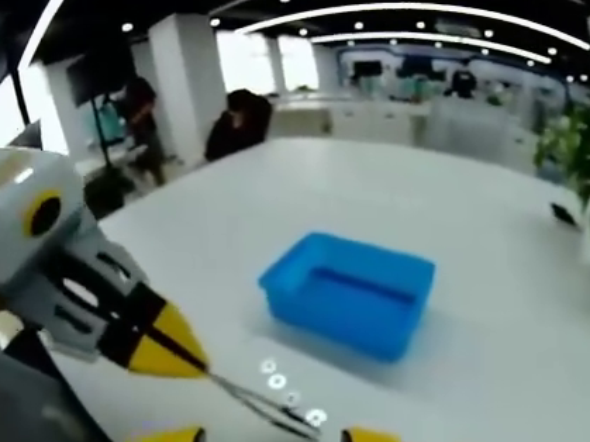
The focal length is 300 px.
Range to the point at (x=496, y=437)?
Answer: About 16.6 cm.
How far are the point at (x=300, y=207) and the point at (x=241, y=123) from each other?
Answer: About 135.9 cm.
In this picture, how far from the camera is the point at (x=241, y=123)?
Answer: About 178.2 cm.
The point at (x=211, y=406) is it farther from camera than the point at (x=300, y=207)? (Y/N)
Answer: N.
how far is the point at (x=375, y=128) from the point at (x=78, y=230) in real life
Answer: About 273.2 cm.
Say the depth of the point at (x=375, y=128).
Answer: About 259.7 cm.
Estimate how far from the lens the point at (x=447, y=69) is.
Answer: About 409.9 cm.
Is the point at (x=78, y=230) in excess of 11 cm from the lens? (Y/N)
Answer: Y.
